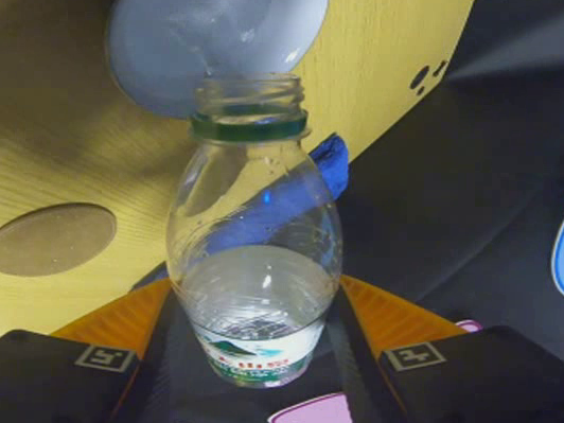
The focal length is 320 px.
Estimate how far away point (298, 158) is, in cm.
10.2
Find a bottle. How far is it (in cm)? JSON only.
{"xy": [251, 233], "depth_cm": 9.7}
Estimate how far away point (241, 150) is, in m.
0.095
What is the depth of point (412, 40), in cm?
31.9
